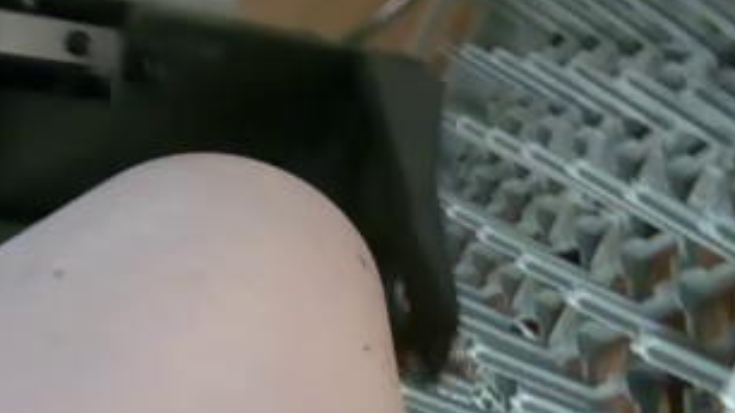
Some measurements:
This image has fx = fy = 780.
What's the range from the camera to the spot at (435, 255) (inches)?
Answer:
5.3 in
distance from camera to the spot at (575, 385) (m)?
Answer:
0.441 m
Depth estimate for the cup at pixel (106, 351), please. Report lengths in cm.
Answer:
6.1 cm
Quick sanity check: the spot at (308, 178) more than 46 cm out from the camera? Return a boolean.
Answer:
false
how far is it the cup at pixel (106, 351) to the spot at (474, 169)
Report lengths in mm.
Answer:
596 mm
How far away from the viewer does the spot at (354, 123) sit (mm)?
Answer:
180 mm
